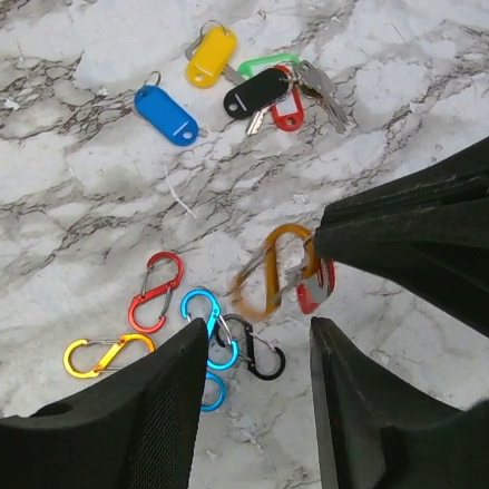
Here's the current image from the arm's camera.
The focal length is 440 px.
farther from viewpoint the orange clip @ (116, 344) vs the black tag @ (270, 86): the black tag
